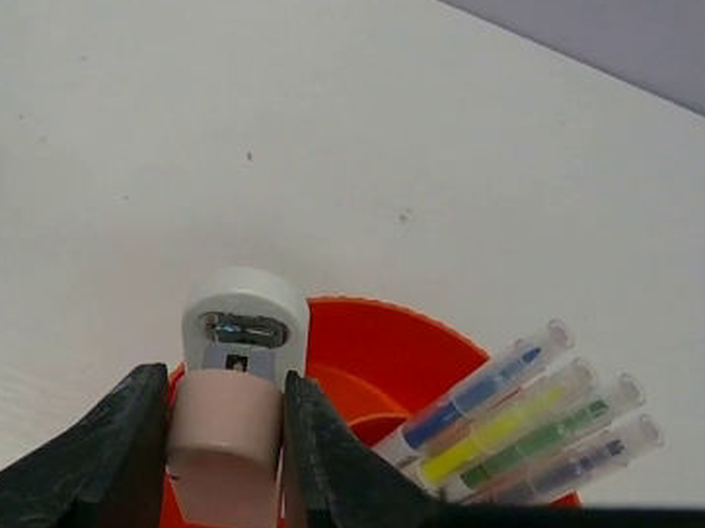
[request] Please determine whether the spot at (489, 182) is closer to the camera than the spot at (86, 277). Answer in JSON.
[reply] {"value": false}
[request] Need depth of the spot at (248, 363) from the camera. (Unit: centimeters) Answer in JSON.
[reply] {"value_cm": 15.5}
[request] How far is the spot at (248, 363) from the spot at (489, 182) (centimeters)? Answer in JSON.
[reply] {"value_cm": 28.4}
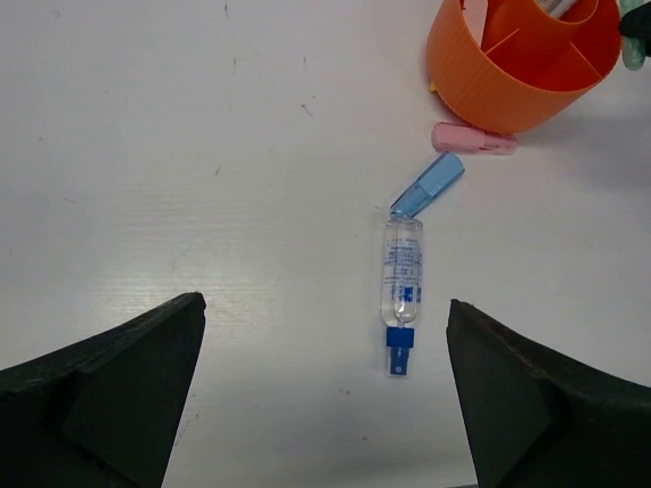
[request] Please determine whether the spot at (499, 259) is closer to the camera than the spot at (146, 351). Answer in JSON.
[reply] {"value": false}
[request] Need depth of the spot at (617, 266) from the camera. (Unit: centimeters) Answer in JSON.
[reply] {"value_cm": 42.5}
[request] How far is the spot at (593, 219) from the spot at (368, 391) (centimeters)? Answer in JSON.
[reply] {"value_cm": 28.1}
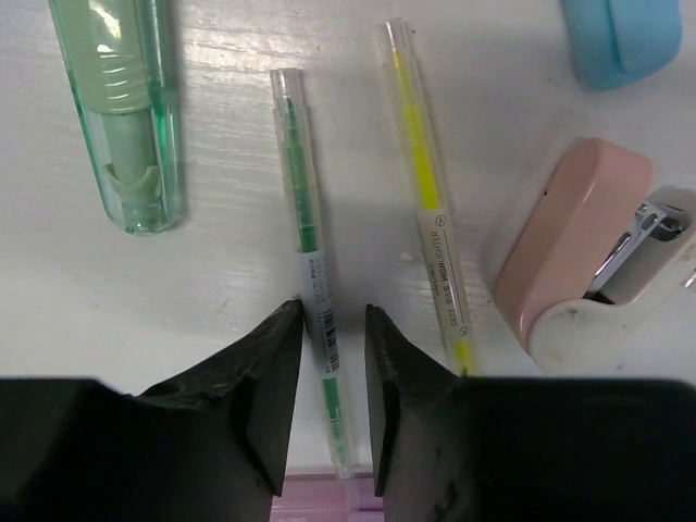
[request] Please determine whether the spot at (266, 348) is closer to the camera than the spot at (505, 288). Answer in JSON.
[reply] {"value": true}
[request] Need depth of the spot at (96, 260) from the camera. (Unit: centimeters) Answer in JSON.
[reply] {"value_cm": 14.3}
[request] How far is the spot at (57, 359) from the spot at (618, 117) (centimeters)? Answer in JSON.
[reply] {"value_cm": 20.8}
